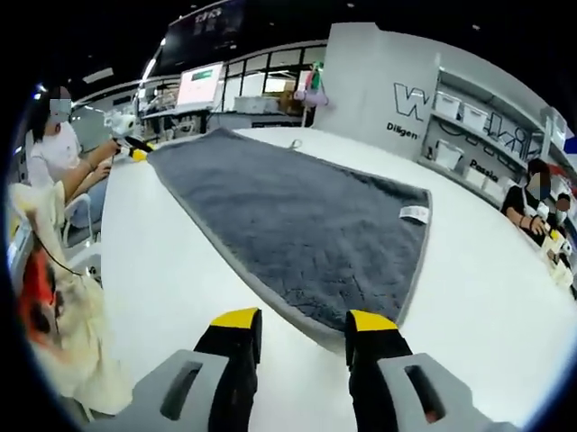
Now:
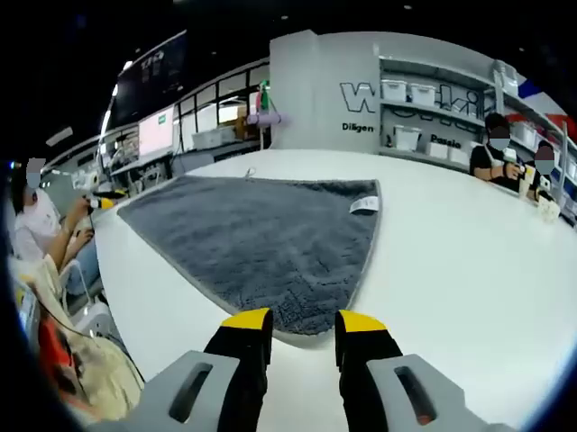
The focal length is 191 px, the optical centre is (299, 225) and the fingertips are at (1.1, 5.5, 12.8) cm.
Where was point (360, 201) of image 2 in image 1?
[411, 208]
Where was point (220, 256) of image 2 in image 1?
[259, 230]
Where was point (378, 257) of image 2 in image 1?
[424, 272]
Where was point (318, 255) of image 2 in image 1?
[369, 255]
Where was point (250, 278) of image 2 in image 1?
[295, 264]
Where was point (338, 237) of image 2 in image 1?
[388, 240]
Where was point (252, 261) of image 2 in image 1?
[297, 244]
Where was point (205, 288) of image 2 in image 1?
[239, 262]
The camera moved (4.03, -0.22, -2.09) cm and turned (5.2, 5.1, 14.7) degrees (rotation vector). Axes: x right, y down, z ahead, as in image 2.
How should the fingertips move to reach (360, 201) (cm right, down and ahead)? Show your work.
Same point in image 1: (411, 208)
Lens distortion: too large to triangulate
Depth by eye ≈ 34.7 cm
Right of the camera ≈ 11.4 cm
Down from the camera ≈ -4.6 cm
From the fingertips = (right, down, depth) - fingertips = (11.4, -4.6, 34.7) - (1.1, 5.5, 12.8) = (10.3, -10.1, 21.9) cm
If I closed now, would that point be between the fingertips? no
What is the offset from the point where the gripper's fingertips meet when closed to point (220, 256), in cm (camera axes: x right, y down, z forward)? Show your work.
Same point in image 1: (259, 230)
Lens distortion: too large to triangulate
Depth by eye ≈ 23.0 cm
Right of the camera ≈ -10.3 cm
Down from the camera ≈ 4.1 cm
From the fingertips = (right, down, depth) - fingertips = (-10.3, 4.1, 23.0) - (1.1, 5.5, 12.8) = (-11.4, -1.4, 10.2) cm
If I closed now, would that point be between the fingertips? no
